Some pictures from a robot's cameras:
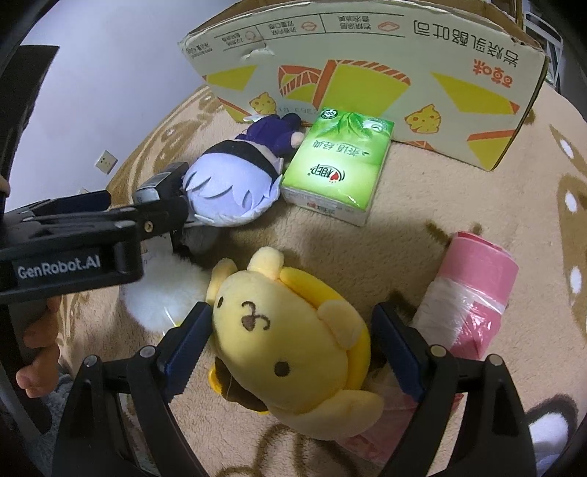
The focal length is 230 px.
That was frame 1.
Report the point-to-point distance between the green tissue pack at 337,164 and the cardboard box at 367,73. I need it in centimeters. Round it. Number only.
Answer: 6
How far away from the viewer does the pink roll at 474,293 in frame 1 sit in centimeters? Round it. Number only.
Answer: 8
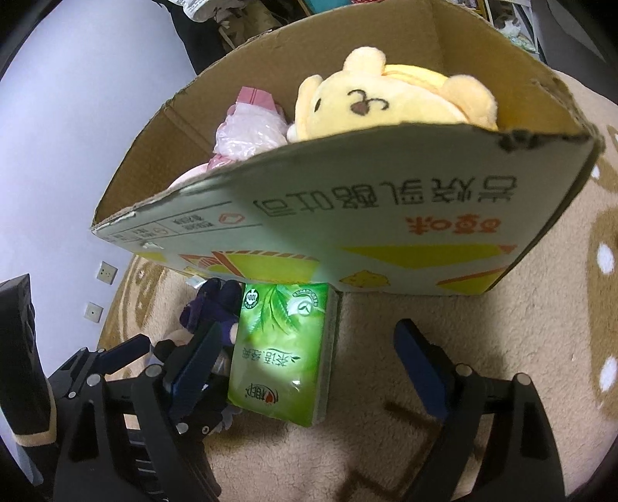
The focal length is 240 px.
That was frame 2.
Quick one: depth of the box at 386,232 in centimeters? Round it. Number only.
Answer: 6
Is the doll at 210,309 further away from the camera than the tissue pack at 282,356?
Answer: Yes
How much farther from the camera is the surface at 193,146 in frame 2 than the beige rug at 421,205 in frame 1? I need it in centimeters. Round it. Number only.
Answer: 8
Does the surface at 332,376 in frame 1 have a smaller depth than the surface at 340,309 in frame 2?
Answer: Yes
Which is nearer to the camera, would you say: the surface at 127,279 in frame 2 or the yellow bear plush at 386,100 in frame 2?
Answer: yellow bear plush at 386,100 in frame 2
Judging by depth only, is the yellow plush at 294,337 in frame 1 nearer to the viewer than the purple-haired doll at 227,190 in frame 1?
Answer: Yes
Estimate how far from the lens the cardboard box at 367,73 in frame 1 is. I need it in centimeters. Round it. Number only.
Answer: 10
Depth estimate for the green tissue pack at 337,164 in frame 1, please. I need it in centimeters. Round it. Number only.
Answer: 12
